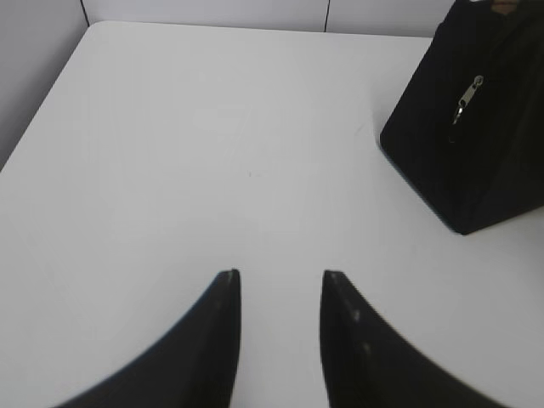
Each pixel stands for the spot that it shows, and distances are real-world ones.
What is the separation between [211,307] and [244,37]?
598mm

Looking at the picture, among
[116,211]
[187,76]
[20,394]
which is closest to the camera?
[20,394]

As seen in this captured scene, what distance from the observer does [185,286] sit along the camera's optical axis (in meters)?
0.35

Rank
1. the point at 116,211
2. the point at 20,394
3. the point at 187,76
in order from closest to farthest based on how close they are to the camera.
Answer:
the point at 20,394 < the point at 116,211 < the point at 187,76

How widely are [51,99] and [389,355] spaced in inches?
20.73

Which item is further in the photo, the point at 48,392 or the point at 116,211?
the point at 116,211

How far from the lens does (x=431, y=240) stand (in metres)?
0.40

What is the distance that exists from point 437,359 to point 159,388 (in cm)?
30.7

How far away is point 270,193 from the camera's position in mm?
423

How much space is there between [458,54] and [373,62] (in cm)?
27.6

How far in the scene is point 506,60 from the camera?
312mm

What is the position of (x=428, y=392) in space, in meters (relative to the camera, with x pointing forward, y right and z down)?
(0.065, 0.024, 0.031)

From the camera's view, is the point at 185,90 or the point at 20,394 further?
the point at 185,90

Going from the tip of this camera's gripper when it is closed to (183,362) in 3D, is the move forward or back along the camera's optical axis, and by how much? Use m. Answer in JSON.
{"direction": "back", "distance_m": 0.047}

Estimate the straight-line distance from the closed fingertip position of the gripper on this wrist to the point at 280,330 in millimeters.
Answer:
220

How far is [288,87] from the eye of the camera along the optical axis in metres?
0.56

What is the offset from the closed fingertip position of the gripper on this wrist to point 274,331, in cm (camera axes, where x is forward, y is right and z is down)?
(20.6, -0.3, 7.6)

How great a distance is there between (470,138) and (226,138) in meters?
0.25

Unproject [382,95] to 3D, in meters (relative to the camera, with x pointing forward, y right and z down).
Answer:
(0.559, 0.145, -0.129)

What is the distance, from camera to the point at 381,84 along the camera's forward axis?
0.58m

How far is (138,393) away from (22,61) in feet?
1.76

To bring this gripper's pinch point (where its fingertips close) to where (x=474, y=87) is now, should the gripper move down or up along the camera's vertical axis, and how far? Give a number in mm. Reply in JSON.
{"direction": "up", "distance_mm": 118}

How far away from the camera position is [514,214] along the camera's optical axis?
0.41 metres

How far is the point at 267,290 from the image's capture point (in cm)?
34.9

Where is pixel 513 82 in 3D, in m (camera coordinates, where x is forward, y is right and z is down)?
(0.309, 0.175, -0.081)

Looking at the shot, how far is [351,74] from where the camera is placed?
1.933 ft
